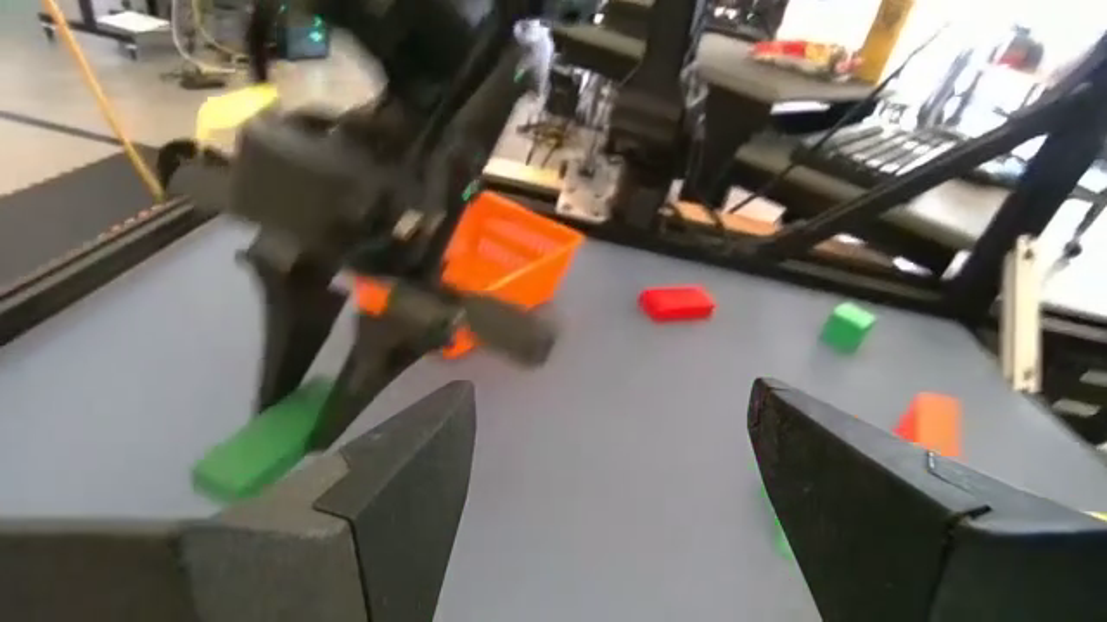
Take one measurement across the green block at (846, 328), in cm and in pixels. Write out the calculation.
Actual size ~ 4.2 cm
Opposite edges: (833, 348), (860, 308)
Size in pixels = sqrt((860 - 833)**2 + (348 - 308)**2) = 48 px
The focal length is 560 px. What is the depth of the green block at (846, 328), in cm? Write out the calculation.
Depth = focal length * actual size / size in pixels = 560 * 4.2 / 48 = 49.0 cm
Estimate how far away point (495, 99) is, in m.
0.237
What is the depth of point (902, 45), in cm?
96.6
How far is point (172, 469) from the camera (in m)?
0.270
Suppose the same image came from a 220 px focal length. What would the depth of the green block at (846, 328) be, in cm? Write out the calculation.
Depth = focal length * actual size / size in pixels = 220 * 4.2 / 48 = 19.2 cm
